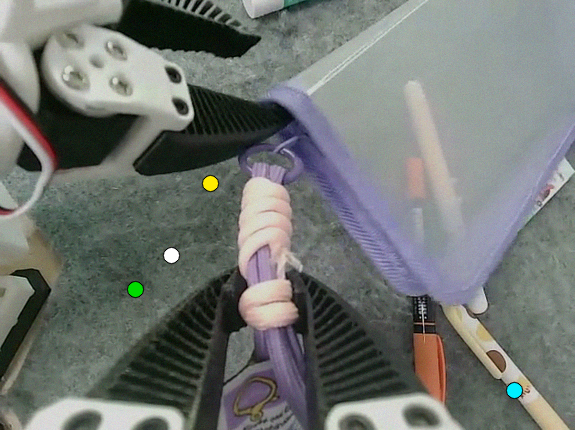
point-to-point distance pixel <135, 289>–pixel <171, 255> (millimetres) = 25
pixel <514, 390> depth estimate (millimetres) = 213
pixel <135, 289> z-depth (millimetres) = 216
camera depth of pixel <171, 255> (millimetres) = 222
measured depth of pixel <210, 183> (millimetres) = 236
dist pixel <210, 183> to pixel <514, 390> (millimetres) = 200
